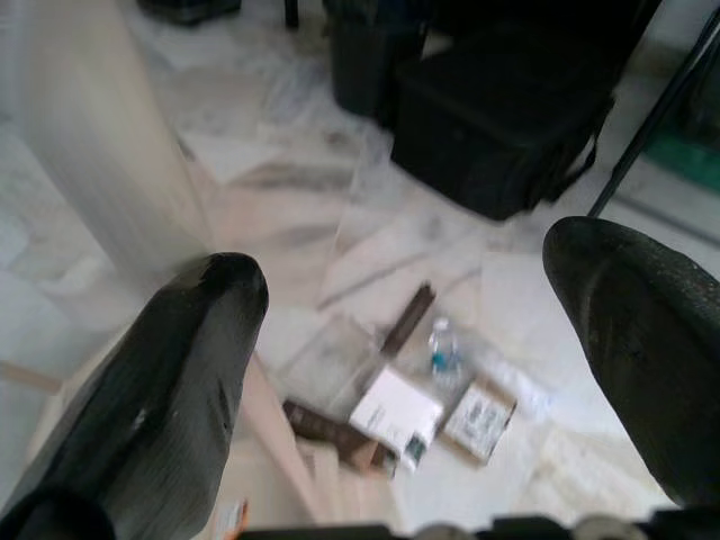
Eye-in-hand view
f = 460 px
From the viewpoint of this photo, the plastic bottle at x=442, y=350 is 80.6 centimeters away.
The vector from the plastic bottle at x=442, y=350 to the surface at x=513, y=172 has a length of 38.8 centimeters.
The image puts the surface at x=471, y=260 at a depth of 95.4 centimeters.
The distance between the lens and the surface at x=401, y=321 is 84.1 centimeters.
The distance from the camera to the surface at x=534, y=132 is 85.5 centimeters.
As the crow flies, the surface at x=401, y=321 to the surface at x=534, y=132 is 44.0 centimeters.
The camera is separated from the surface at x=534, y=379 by 80.0 centimeters.
